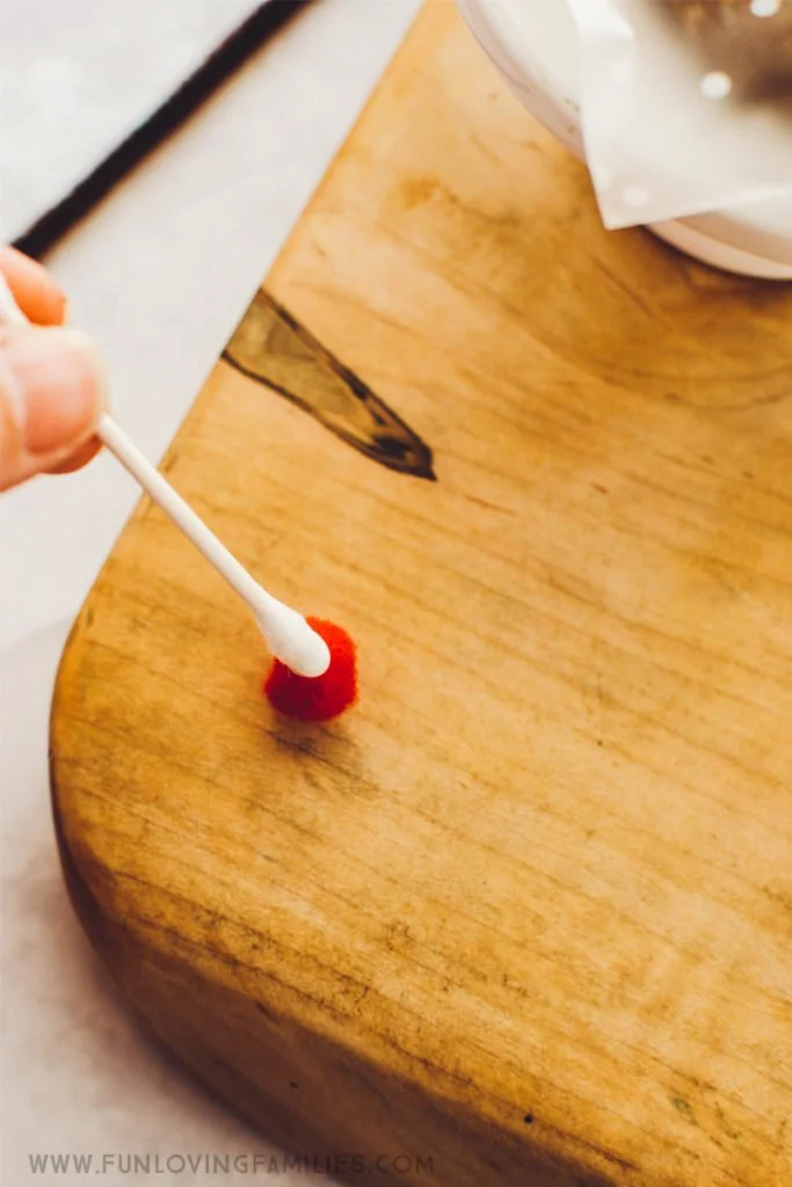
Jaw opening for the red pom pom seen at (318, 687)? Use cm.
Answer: 1.2 centimetres.
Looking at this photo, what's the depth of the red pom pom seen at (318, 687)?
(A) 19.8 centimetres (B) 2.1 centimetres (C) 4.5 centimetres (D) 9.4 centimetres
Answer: (A)
